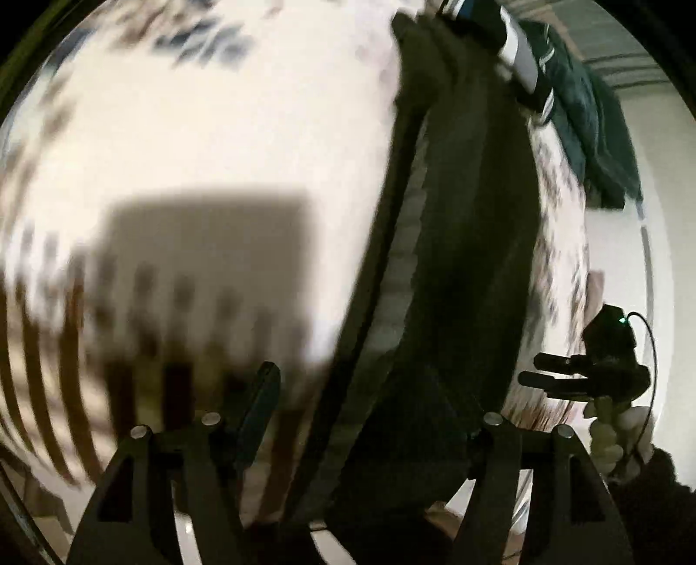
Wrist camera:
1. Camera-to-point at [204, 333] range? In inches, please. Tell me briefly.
4.3 inches or so.
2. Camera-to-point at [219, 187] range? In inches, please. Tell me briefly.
4.3 inches or so.
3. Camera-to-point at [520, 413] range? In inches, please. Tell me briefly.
12.2 inches or so.
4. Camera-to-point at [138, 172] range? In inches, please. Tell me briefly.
3.4 inches or so.
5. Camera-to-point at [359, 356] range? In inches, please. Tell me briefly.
5.9 inches or so.
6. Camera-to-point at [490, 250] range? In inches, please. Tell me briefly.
8.6 inches or so.
